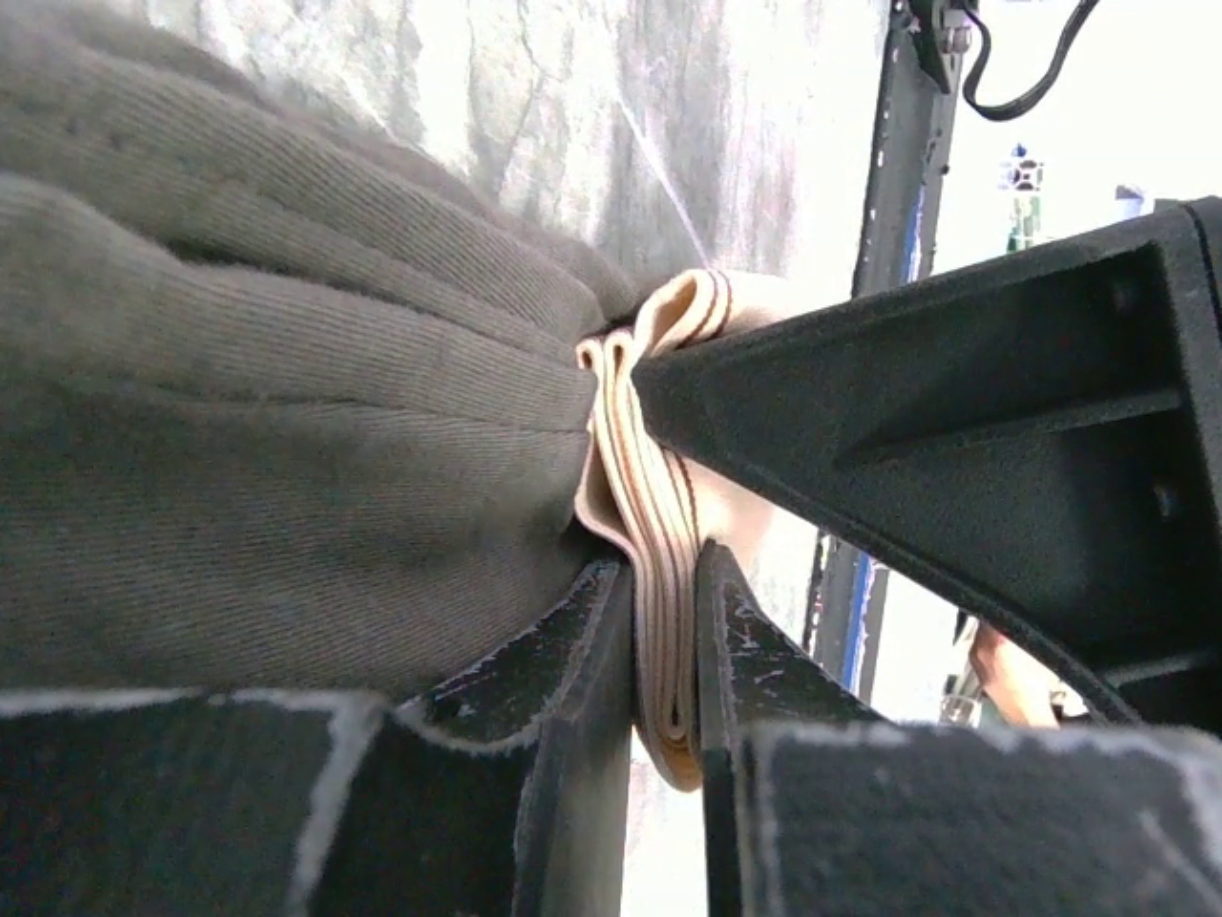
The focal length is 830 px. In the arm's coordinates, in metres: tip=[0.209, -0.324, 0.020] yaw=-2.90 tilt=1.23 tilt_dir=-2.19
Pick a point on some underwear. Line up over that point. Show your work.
Underwear: pixel (222, 384)
Where the gripper would land: (672, 560)
Gap right in the picture ≈ -0.082 m
Gap up in the picture ≈ 0.041 m
Picture right, in the arm's axes = (cos(yaw), sin(yaw)) = (cos(-2.90), sin(-2.90)) = (-0.971, -0.239)
Picture up, in the arm's axes = (-sin(yaw), cos(yaw)) = (0.239, -0.971)
Move = gap right * picture right + gap up * picture up = -0.082 * (-0.971, -0.239) + 0.041 * (0.239, -0.971) = (0.089, -0.020) m
Goal = tip + move = (0.209, -0.324) + (0.089, -0.020) = (0.298, -0.344) m
Distance to move = sqrt(0.089^2 + (-0.020)^2) = 0.091 m
Already lined up (within 0.02 m)? 0.091 >= 0.02, so no
